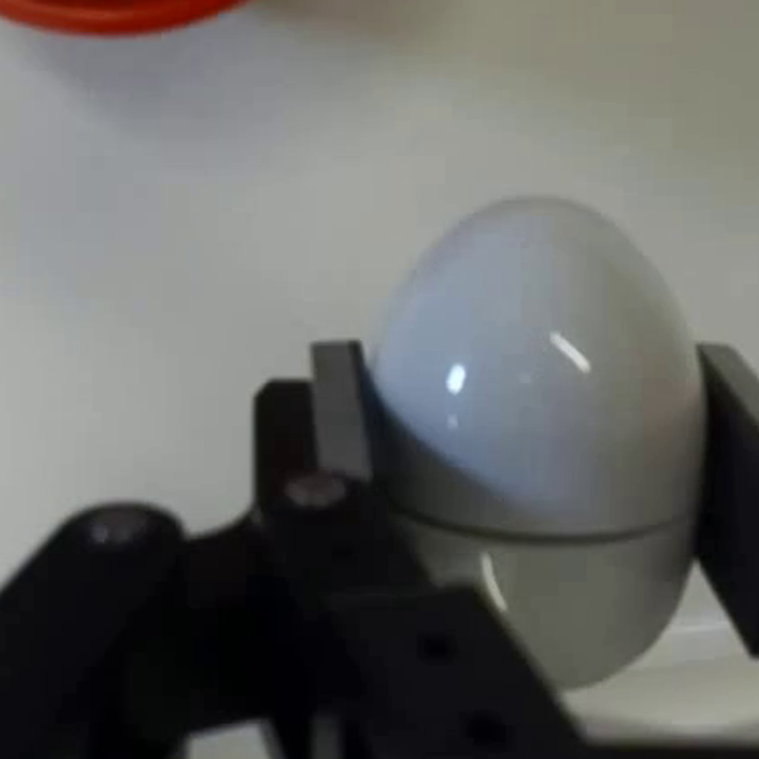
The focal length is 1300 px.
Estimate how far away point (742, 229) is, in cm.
27.3
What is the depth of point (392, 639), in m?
0.10
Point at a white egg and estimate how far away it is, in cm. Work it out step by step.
Pixel: (531, 360)
Edge pixels: (504, 203), (592, 679)
Size in the image = √((592 - 504)² + (679 - 203)²) = 484 px
Real size ≈ 5.9 cm
Distance from the camera = focal length · real size / size in the image = 1300 · 5.9 / 484 = 15.8 cm
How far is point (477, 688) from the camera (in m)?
0.09
